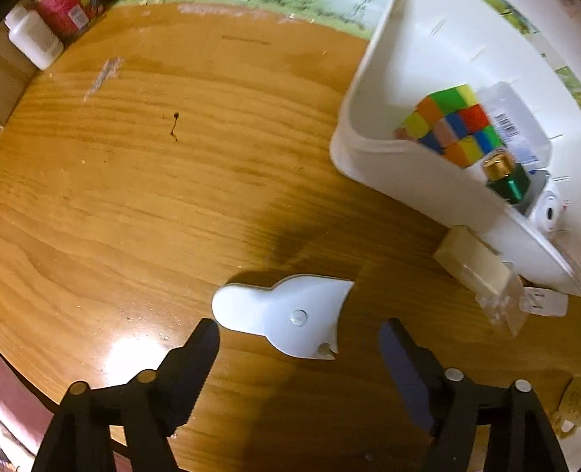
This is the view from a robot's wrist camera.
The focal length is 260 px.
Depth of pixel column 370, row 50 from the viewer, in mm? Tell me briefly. About 96 mm from the camera.
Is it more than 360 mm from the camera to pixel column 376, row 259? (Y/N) N.
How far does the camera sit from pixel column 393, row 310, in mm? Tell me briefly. Approximately 179 mm.
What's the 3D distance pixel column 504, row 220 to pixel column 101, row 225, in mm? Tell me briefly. 268 mm
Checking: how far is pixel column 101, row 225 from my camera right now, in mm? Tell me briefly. Depth: 160 mm.
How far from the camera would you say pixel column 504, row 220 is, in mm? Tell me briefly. Its depth is about 112 mm.
